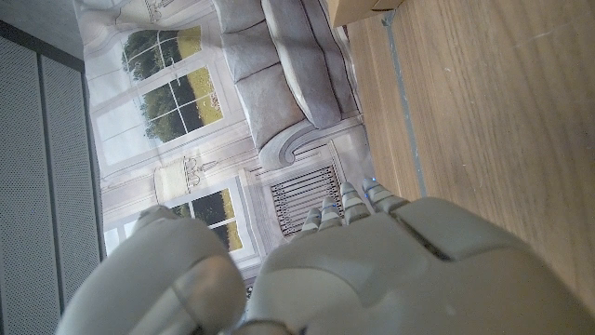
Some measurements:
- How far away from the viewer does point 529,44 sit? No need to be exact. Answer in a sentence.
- The distance between the camera and point 529,44 comes out to 12 cm.
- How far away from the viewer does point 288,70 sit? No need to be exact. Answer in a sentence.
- The distance between the camera and point 288,70 comes out to 58 cm.
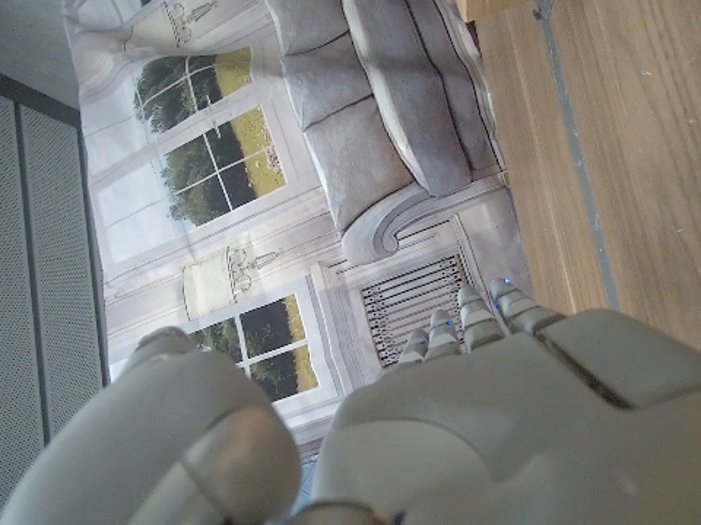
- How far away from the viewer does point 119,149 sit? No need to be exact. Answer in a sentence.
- The distance between the camera and point 119,149 comes out to 76 cm.
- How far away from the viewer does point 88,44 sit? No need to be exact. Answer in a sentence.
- The distance between the camera and point 88,44 comes out to 83 cm.
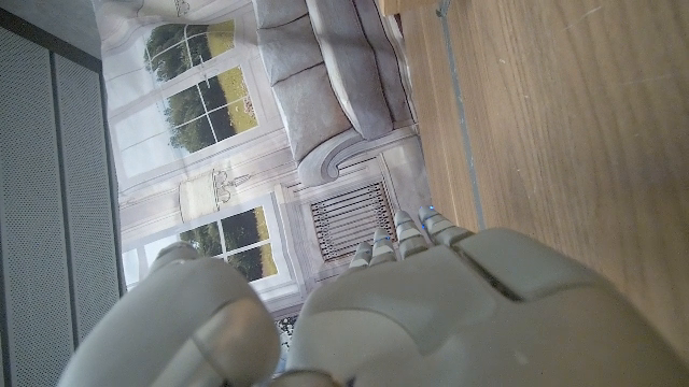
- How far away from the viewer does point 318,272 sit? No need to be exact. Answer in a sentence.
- The distance between the camera and point 318,272 comes out to 58 cm.
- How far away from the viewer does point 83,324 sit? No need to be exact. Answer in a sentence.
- The distance between the camera and point 83,324 comes out to 105 cm.
